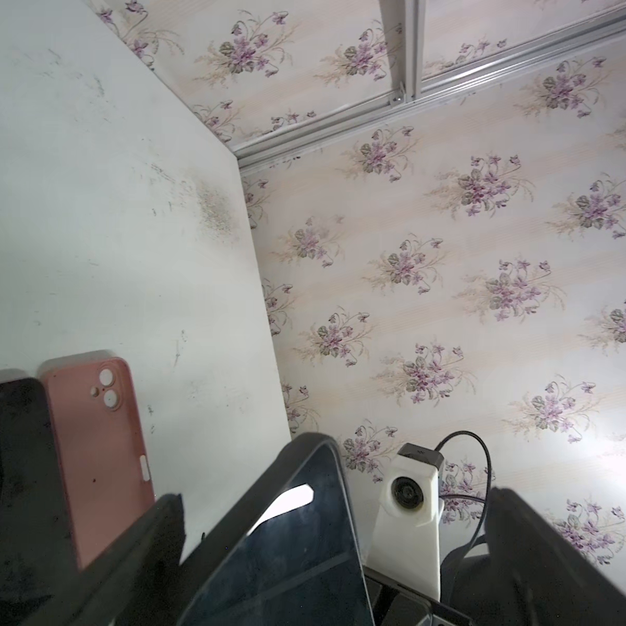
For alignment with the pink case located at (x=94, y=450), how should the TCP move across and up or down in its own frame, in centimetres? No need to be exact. 20 centimetres to the left and 13 centimetres down
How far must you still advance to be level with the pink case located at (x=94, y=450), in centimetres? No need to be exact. 14 centimetres
